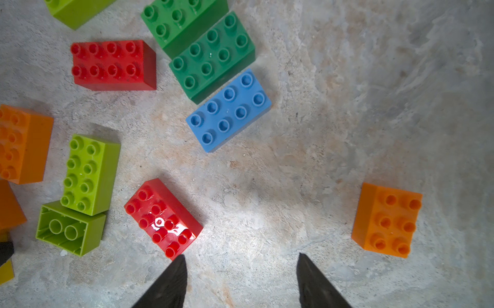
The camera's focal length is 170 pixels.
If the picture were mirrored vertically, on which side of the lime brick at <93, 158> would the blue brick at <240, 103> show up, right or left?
Right.
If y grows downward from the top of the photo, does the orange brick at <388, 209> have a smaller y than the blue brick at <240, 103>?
No.
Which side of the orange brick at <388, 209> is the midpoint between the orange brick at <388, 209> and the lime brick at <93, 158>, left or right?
Left.
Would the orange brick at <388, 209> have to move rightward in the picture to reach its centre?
No.
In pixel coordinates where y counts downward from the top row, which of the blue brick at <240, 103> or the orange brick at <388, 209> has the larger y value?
The orange brick.
